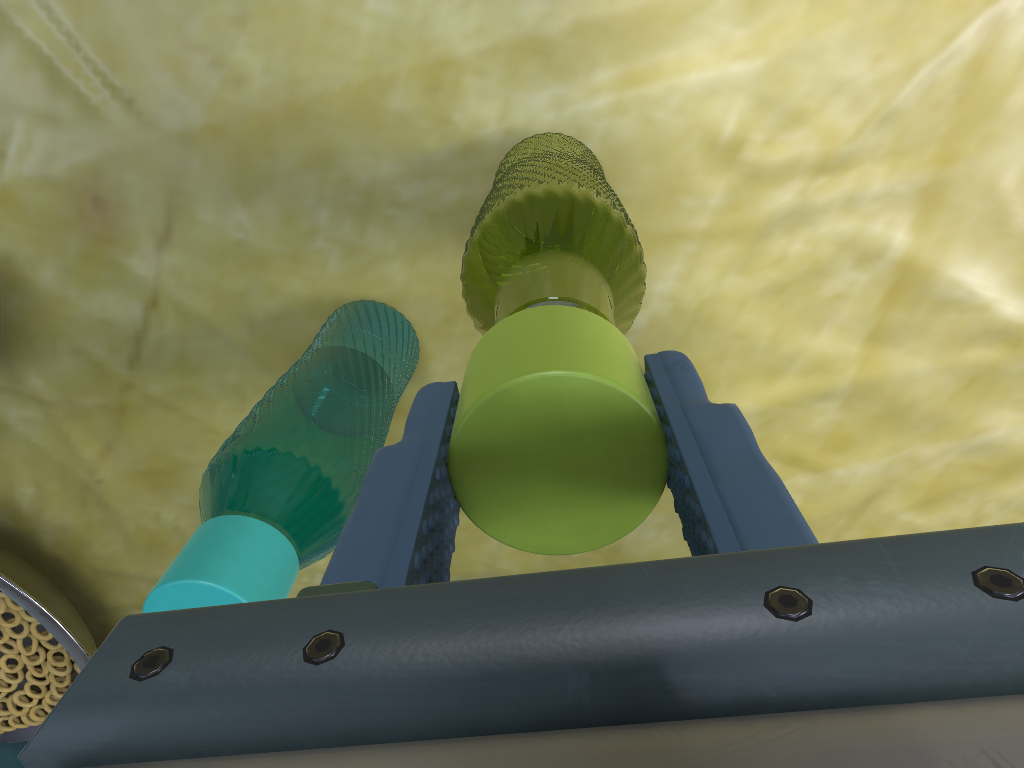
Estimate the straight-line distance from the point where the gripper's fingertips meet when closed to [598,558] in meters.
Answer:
0.447

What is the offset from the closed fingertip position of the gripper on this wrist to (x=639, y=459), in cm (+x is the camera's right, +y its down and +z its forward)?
(1.6, 1.1, -3.1)

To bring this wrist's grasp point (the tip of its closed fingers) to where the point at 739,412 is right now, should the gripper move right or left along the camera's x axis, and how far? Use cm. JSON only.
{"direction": "right", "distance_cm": 3.4}

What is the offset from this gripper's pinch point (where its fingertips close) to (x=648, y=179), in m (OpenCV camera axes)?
(0.080, -0.141, 0.263)

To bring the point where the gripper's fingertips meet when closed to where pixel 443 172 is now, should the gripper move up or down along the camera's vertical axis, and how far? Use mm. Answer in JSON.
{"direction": "up", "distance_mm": 147}

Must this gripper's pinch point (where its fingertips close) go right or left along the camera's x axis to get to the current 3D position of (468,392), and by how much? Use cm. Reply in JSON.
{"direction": "left", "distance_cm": 2.0}

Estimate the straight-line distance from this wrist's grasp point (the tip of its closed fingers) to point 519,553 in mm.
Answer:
441

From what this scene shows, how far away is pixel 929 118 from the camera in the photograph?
402mm

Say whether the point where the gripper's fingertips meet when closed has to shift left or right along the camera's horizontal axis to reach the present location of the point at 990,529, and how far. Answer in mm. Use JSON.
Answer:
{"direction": "right", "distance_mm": 42}

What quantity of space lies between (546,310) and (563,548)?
5.6cm

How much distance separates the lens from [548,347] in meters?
0.135

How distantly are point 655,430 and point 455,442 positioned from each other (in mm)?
41

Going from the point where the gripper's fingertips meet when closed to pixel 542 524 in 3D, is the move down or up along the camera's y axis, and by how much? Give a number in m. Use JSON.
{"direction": "down", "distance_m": 0.027}

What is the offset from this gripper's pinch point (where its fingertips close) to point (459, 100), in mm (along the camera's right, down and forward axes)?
(-44, -186, 246)

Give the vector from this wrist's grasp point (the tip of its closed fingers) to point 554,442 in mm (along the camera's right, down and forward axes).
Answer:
(-2, 8, -32)

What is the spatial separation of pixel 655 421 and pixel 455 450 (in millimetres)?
41

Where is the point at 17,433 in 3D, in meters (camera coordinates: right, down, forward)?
(-0.419, 0.042, 0.541)

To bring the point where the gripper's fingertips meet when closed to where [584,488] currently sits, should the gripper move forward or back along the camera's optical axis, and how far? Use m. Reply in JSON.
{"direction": "back", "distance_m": 0.027}

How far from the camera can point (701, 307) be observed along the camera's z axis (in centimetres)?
46.2

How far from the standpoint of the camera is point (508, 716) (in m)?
0.060
